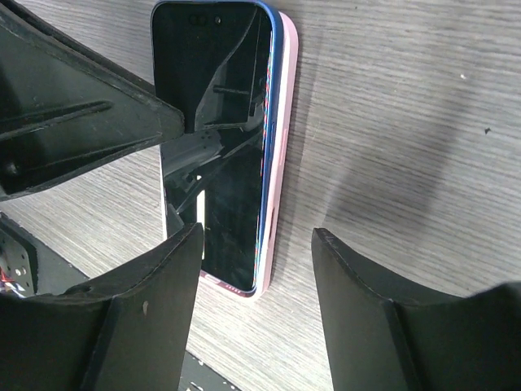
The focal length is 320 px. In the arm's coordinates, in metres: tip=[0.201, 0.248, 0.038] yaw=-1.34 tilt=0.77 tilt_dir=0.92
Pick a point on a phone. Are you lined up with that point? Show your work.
Phone: pixel (226, 44)
Going straight down, the gripper lands at: (268, 225)
Gap right in the image ~ -0.016 m
Gap up in the image ~ 0.082 m
Image right, in the arm's axes = (cos(yaw), sin(yaw)) = (cos(-1.34), sin(-1.34)) = (0.229, -0.973)
Image up, in the arm's axes = (-sin(yaw), cos(yaw)) = (0.973, 0.229)
Move = gap right * image right + gap up * image up = -0.016 * (0.229, -0.973) + 0.082 * (0.973, 0.229) = (0.076, 0.034) m
Goal = tip + move = (0.201, 0.248) + (0.076, 0.034) = (0.277, 0.282) m
Length of the move = sqrt(0.076**2 + 0.034**2) = 0.083 m
Lined up (within 0.02 m)? 0.083 >= 0.02, so no
